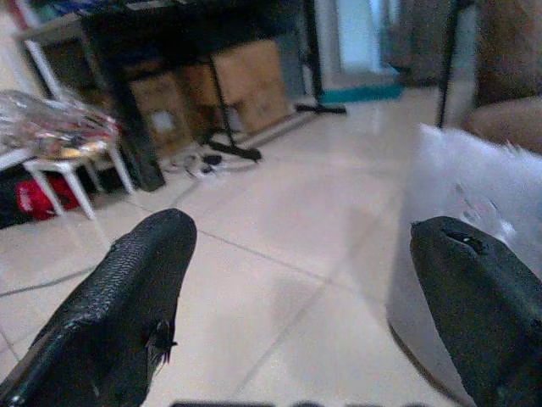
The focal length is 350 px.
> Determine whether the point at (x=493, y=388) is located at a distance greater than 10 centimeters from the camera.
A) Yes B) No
B
